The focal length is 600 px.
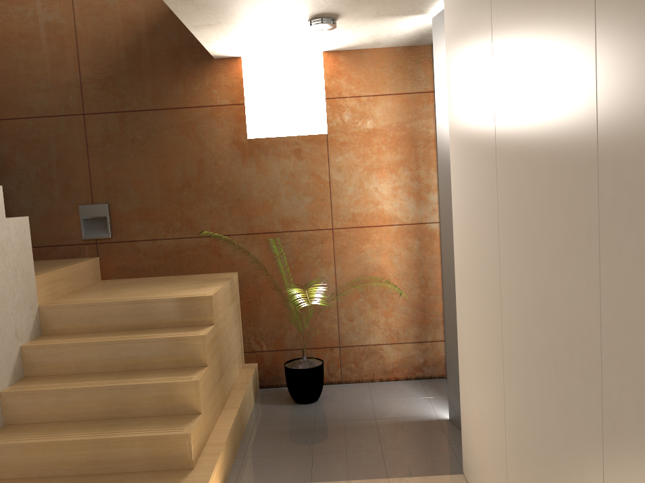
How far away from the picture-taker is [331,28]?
12.0ft

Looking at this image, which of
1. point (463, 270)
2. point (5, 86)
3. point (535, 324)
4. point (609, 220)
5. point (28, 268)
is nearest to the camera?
point (609, 220)

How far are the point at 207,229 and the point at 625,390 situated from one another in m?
3.65

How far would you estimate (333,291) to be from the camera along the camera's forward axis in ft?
15.0

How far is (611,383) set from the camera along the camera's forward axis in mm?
1311

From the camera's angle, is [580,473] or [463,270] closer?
[580,473]

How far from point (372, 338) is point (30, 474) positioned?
2.51 m

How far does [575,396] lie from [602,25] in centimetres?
89

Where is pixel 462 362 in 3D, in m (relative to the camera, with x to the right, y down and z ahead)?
(0.68, 0.59, 2.88)

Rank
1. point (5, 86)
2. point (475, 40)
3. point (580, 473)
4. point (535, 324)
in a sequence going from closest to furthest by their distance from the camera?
point (580, 473) < point (535, 324) < point (475, 40) < point (5, 86)

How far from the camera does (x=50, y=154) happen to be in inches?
178

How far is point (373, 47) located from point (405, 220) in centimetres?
129

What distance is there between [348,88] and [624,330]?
3.50 metres

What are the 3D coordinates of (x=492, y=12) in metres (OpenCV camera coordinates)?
(0.58, -0.78, 2.05)

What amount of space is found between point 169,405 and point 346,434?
1160mm

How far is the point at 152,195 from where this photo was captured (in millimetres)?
4536

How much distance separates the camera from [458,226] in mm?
2809

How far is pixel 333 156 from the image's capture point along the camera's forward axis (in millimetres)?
4494

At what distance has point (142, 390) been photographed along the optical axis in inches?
123

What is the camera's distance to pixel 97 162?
4516mm

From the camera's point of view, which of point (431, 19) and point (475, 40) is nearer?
point (475, 40)

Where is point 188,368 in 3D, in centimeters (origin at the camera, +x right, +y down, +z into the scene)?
(-75, 71, 335)

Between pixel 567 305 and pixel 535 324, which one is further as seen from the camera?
pixel 535 324
